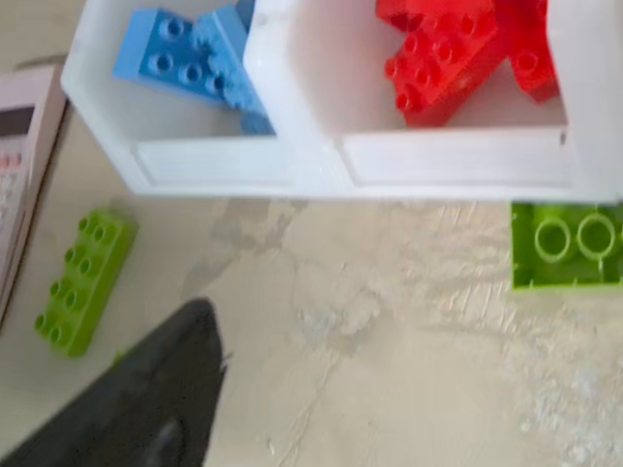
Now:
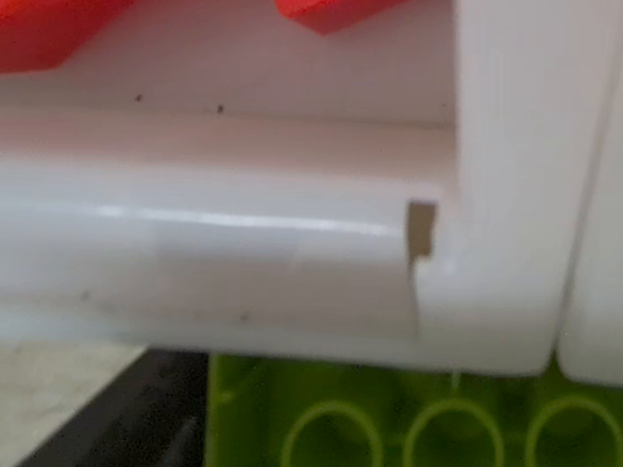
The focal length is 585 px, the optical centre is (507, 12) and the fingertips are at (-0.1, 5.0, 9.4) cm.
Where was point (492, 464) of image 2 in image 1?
[610, 238]
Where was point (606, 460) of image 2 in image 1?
out of view
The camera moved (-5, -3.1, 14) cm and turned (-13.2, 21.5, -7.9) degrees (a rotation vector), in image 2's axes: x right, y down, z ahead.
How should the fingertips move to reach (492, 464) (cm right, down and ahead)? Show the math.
In image 1: (610, 238)
Lens distortion: small
Corrected for the turn = (610, 238) rotated by (13.2, -21.5, 7.9) degrees = (366, 91)
Disparity in y = 91 - 464 = -373 px
Pixels from centre = 91 - 12 = 79 px
Depth = (focal length · move down - pixels from centre · move ahead) / disparity = (585 · (-3.1) - 79 · 14) / (-373) = (-1813.5 - 1106) / (-373) = -2919.5 / (-373) = 7.8 cm
Right of the camera ≈ -0.2 cm
Down from the camera ≈ 5.7 cm
Offset = (right, down, depth) - fingertips = (-0.2, 5.7, 7.8) - (-0.1, 5.0, 9.4) = (-0.1, 0.7, -1.6) cm
Would closing now pinch that exact spot? yes
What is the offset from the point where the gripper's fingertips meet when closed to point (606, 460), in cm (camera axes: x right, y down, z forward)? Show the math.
In image 1: out of view, so can't triangulate
Estimated depth ≈ 7.7 cm
Right of the camera ≈ 1.3 cm
Down from the camera ≈ 5.5 cm
Offset = (right, down, depth) - fingertips = (1.3, 5.5, 7.7) - (-0.1, 5.0, 9.4) = (1.4, 0.5, -1.7) cm
Would closing now pinch that exact spot? yes
